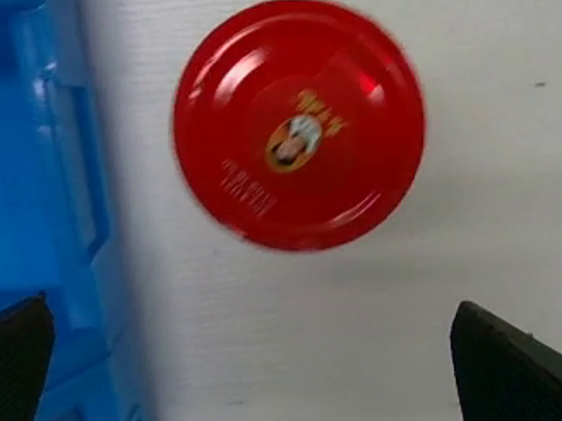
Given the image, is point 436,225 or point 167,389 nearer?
point 436,225

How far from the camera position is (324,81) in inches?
6.69

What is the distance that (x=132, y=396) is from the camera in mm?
306

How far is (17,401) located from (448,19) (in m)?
0.24

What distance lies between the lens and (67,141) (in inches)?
10.40

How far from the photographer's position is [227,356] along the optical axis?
1.101 feet

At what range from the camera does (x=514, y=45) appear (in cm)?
29.5

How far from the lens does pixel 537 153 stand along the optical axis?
1.004 ft

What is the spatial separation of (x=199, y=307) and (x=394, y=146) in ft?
0.60

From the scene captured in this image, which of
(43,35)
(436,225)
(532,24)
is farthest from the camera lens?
(436,225)

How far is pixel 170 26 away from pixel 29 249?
4.95 inches

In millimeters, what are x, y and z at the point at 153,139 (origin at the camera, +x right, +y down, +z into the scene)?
(-59, -33, 311)

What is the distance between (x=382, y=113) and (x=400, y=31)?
13.8 cm

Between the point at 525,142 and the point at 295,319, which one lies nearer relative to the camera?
the point at 525,142

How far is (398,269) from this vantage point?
32.1cm

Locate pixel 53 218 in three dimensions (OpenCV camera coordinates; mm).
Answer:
(-90, 3, 265)

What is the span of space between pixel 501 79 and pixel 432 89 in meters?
0.03

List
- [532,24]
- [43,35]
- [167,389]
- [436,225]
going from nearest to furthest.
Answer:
[43,35], [532,24], [436,225], [167,389]

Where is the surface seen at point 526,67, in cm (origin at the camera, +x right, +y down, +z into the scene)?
(10.8, -6.3, 29.7)

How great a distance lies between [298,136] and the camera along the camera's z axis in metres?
0.17

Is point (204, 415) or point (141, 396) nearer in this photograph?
point (141, 396)

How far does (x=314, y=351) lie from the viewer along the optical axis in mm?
333
